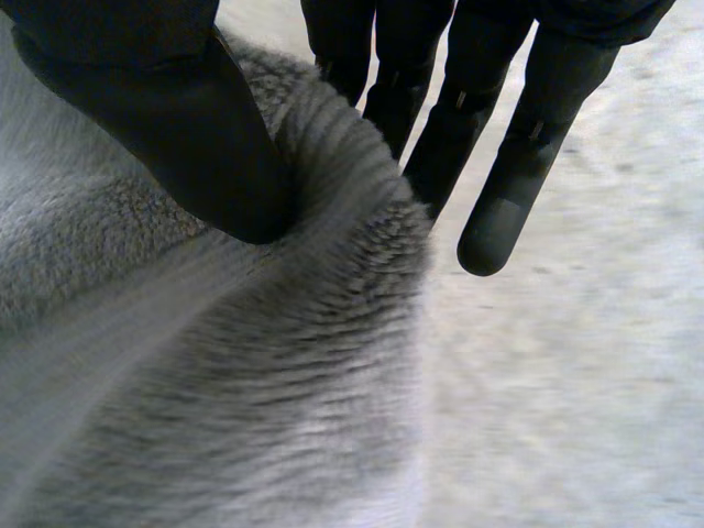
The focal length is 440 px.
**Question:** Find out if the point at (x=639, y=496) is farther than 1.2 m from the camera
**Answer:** no

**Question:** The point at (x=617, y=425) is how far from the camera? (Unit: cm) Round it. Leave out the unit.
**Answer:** 58

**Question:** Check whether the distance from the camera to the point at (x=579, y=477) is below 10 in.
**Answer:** no

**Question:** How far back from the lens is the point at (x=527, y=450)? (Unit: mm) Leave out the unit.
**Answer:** 599

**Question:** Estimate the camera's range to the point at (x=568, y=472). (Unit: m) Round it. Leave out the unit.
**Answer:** 0.59

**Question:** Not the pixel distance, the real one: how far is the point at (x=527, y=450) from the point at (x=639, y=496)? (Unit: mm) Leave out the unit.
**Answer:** 152

